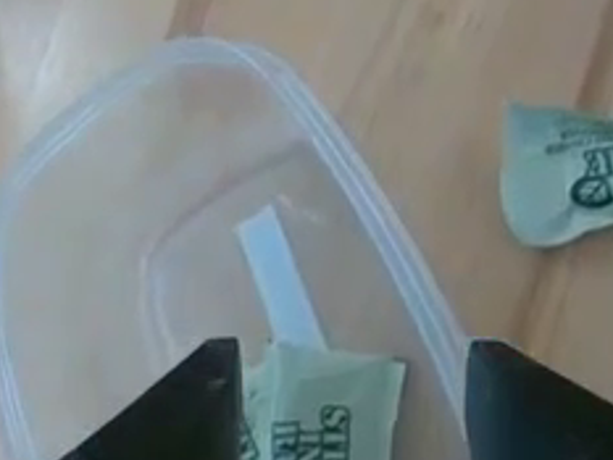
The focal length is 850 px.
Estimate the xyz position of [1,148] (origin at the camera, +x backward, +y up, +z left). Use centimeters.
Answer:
(-26.1, 2.5, 9.5)

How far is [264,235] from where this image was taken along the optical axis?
0.703 ft

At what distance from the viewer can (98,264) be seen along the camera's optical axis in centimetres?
23.7

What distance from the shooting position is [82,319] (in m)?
0.24

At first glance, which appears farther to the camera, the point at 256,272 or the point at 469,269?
the point at 256,272

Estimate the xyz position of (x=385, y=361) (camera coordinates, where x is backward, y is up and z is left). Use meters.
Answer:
(-0.193, -0.030, -0.018)

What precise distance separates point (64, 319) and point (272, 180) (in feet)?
0.25

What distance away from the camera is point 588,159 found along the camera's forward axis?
17.1 cm

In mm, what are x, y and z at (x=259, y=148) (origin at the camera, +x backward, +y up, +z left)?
(-219, 21, 12)

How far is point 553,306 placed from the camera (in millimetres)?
180

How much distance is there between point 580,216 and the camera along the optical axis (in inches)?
6.81

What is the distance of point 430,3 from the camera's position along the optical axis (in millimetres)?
203

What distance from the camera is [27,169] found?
0.25m

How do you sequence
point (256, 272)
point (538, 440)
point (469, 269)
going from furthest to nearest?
point (256, 272)
point (469, 269)
point (538, 440)

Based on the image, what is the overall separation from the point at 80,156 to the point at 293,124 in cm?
7.0

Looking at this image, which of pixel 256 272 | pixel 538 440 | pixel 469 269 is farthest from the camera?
pixel 256 272

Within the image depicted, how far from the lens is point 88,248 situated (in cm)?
24.0

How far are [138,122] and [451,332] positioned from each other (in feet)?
0.35

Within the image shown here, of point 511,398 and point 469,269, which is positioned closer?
point 511,398

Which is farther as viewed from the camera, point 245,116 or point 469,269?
point 245,116

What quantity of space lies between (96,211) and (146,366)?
0.05m

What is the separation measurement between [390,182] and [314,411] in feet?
0.18
